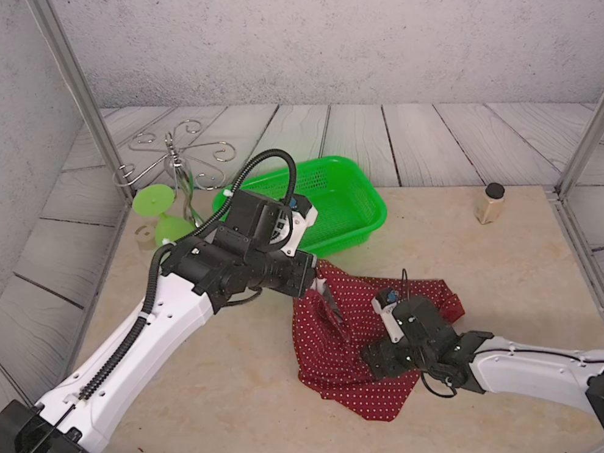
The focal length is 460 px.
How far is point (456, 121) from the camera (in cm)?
112.2
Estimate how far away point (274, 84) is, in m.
1.046
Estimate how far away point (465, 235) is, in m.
1.136
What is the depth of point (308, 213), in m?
0.697
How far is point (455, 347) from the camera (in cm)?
67.5
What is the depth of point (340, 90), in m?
1.058
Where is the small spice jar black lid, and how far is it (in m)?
(487, 213), 1.124 m
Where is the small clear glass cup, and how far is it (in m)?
(146, 239), 0.999 m
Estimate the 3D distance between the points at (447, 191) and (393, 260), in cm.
28.4
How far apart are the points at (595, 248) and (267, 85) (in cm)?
89.5
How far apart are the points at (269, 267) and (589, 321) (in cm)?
75.6
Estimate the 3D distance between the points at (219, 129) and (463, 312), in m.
0.713
